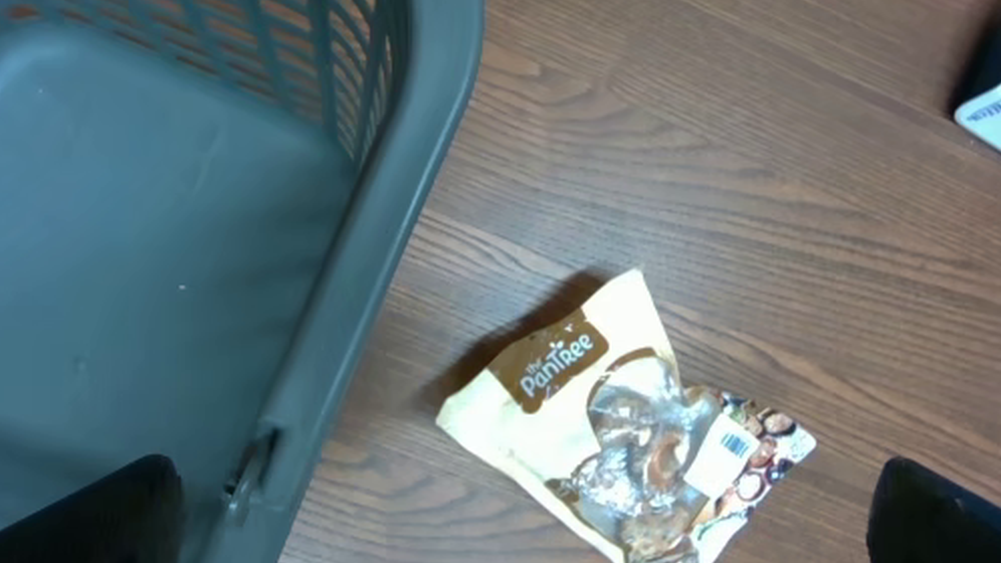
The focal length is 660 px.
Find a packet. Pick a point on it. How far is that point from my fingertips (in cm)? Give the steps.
Where the fingertips would meet: pixel (511, 494), depth ≈ 9.5 cm
Packet: pixel (650, 459), depth ≈ 41.6 cm
Forward = object depth - fingertip depth = 41.6 - 9.5 = 32.1 cm
Right of the fingertips ≈ 8.5 cm
Down from the fingertips ≈ 9.1 cm
Straight-line distance = √(forward² + right² + down²) = √(32.1² + 8.5² + 9.1²) = 34.4 cm
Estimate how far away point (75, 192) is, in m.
0.388
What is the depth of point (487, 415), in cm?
40.9
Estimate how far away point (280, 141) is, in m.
0.407
